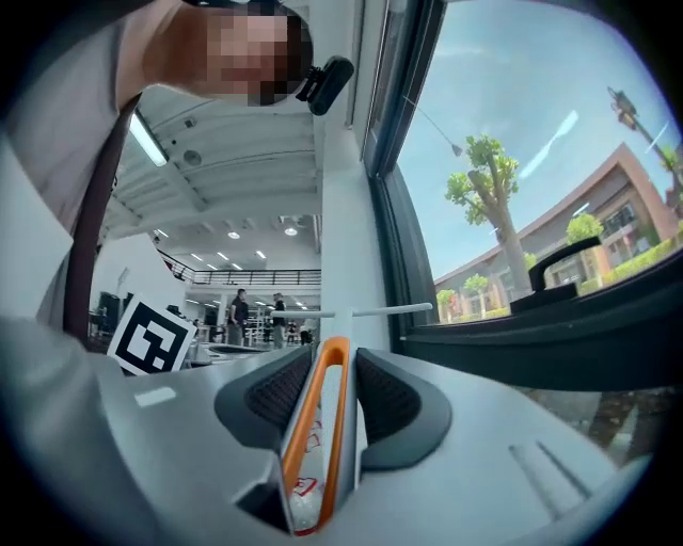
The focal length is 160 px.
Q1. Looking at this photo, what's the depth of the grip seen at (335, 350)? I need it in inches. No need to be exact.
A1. 4

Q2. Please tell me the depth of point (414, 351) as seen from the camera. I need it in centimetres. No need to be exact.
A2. 45

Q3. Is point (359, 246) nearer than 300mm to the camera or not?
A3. No

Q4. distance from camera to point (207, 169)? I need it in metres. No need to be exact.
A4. 1.48

